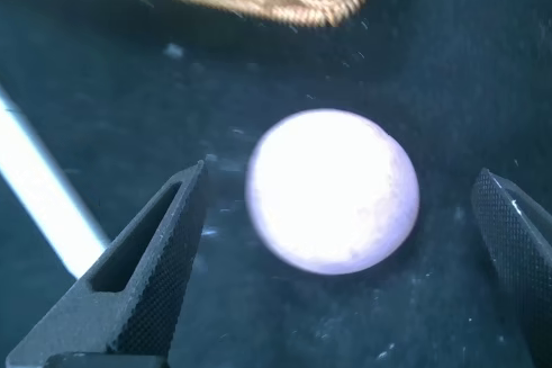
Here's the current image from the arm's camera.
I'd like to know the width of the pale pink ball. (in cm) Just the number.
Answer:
6.6
